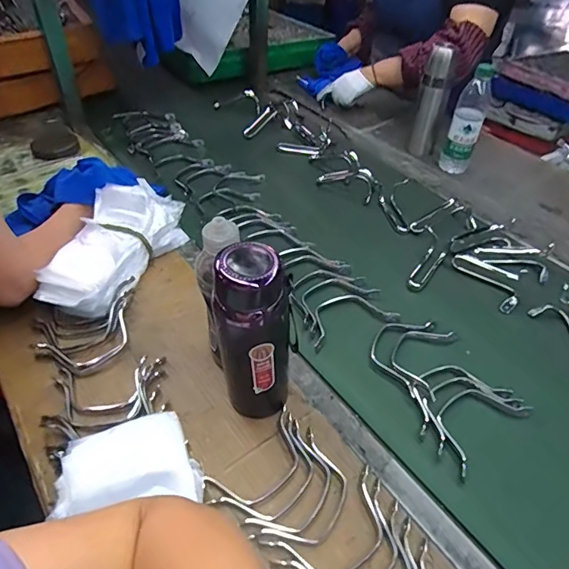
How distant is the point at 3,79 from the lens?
3.509 feet

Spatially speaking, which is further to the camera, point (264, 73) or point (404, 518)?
point (264, 73)

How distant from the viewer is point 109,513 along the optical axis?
11.42 inches

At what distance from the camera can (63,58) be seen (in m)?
1.087

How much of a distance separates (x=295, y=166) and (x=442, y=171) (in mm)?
331

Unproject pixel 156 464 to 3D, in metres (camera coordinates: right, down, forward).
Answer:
(-0.132, 0.185, 0.469)

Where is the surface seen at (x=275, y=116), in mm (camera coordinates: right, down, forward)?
(-23, -415, 1127)

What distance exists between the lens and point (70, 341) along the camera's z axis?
657 millimetres

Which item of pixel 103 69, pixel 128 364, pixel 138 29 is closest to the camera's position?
pixel 128 364

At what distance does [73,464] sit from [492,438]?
1.551ft

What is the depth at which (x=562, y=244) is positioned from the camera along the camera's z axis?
2.821ft

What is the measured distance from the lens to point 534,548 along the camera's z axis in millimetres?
476

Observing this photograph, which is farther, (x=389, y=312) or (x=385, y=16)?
(x=385, y=16)

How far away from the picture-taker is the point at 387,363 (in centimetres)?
62.7

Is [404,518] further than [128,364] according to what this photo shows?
No

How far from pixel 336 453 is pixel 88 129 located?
1.012 metres

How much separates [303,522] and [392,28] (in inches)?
54.34

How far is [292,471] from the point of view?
0.525 metres

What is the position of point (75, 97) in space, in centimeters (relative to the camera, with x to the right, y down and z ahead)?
(-49.1, -44.0, 106.9)

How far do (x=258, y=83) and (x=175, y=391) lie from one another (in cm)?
106.4

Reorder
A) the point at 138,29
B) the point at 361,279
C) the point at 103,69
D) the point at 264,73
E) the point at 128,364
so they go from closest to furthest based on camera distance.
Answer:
1. the point at 128,364
2. the point at 361,279
3. the point at 138,29
4. the point at 103,69
5. the point at 264,73

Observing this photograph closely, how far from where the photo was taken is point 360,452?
0.543 m

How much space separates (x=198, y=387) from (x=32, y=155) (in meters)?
0.719
